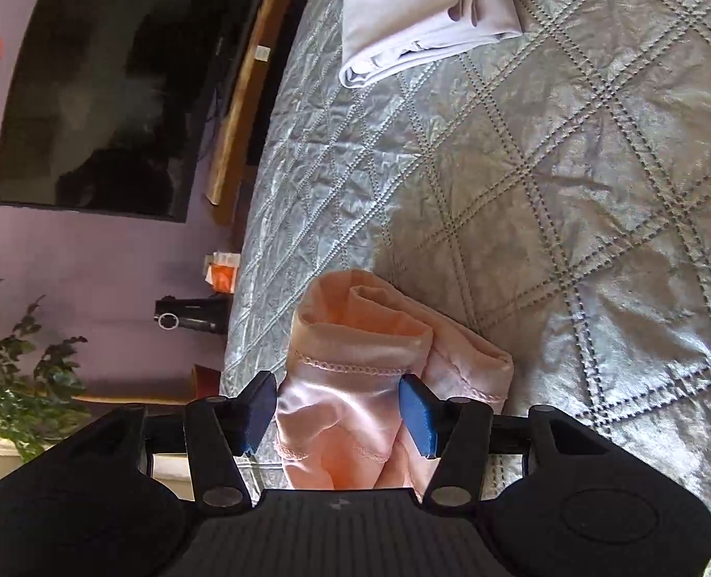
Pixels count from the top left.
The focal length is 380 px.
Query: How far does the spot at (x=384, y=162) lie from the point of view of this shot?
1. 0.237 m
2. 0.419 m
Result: 1. 0.237 m
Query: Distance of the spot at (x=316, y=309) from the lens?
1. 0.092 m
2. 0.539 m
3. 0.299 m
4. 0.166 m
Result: 4. 0.166 m
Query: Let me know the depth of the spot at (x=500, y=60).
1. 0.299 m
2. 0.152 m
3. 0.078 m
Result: 2. 0.152 m
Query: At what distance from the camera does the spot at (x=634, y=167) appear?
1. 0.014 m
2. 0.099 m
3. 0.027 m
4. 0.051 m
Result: 2. 0.099 m
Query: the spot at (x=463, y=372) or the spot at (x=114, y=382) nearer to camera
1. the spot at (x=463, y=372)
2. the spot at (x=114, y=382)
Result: 1. the spot at (x=463, y=372)
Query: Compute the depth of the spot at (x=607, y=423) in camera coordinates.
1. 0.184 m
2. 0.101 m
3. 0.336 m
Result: 2. 0.101 m
